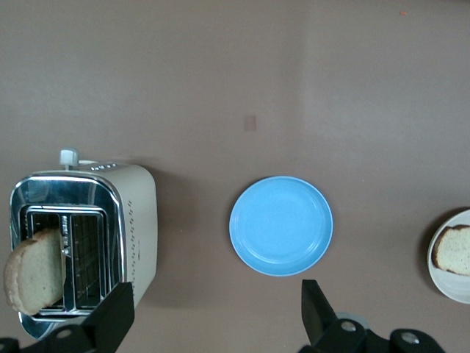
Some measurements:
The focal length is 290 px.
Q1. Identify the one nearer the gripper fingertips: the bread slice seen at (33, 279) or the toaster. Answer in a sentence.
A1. I'd say the toaster.

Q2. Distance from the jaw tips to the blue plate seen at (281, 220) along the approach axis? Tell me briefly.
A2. Something like 39.4cm.

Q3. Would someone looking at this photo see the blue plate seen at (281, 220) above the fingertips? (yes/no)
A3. Yes.

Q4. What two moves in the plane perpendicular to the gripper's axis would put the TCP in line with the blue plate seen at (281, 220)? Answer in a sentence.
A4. Go 9.7cm to the right and 5.2cm down.

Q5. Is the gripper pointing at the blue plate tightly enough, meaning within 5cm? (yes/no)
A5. No.

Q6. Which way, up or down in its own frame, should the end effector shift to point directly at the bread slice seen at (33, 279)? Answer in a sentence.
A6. Move down.

